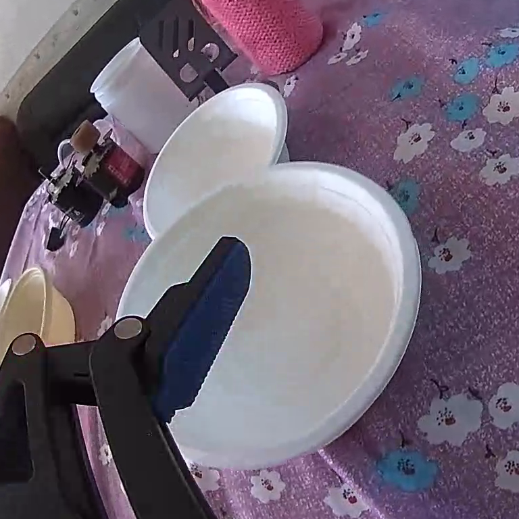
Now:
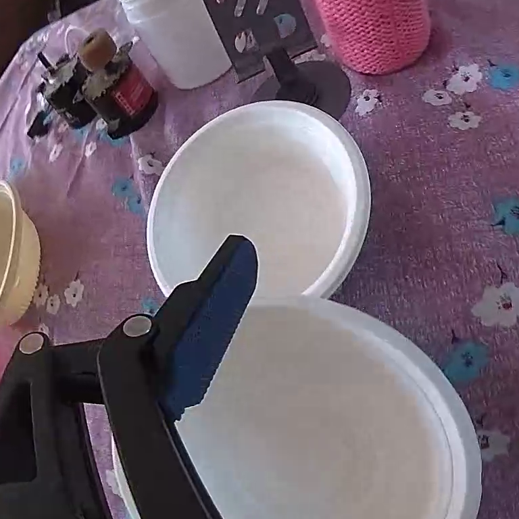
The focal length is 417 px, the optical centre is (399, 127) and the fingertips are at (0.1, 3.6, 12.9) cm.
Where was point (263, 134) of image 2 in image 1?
[214, 121]
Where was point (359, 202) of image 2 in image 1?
[281, 113]
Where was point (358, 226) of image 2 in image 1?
[280, 123]
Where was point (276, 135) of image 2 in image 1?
[223, 116]
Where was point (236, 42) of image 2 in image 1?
[181, 75]
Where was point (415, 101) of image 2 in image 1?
[322, 67]
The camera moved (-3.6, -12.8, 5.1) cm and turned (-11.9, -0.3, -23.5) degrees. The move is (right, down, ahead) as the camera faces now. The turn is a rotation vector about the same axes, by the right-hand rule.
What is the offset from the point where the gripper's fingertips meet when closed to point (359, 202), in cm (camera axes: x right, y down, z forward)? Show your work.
In image 1: (281, 113)
Lens distortion: small
Without the rotation = (281, 113) rotated by (11.9, 0.3, 23.5) degrees = (313, -21)
Parallax in y = -21 − 202 = -223 px
Pixels from centre = -21 − 127 = -148 px
Depth = (focal length × move down − pixels from centre × move ahead) / parallax = (417 × (-12.8) − (-148) × 5.1) / (-223) = (-5337.6 − (-754.8)) / (-223) = -4582.8 / (-223) = 20.6 cm
Right of the camera = (x − centre x) × depth / focal length = (359 − 399) × 20.6 / 417 = -2.0 cm
Down from the camera = (y − centre y) × depth / focal length = (202 − 127) × 20.6 / 417 = 3.7 cm
From the fingertips = (right, down, depth) − fingertips = (-2.0, 3.7, 20.6) − (0.1, 3.6, 12.9) = (-2.1, 0.1, 7.7) cm
Would the fingertips close on that exact spot? no
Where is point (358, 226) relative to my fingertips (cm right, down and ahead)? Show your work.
In image 1: (280, 123)
Lens distortion: small
Without the rotation = (280, 123) rotated by (11.9, 0.3, 23.5) degrees = (308, -12)
Parallax in y = -12 − 226 = -238 px
Pixels from centre = -12 − 127 = -139 px
Depth = (focal length × move down − pixels from centre × move ahead) / parallax = (417 × (-12.8) − (-139) × 5.1) / (-238) = (-5337.6 − (-708.9)) / (-238) = -4628.7 / (-238) = 19.4 cm
Right of the camera = (x − centre x) × depth / focal length = (358 − 399) × 19.4 / 417 = -1.9 cm
Down from the camera = (y − centre y) × depth / focal length = (226 − 127) × 19.4 / 417 = 4.6 cm
From the fingertips = (right, down, depth) − fingertips = (-1.9, 4.6, 19.4) − (0.1, 3.6, 12.9) = (-2.0, 1.0, 6.5) cm
Would the fingertips close on that exact spot? no
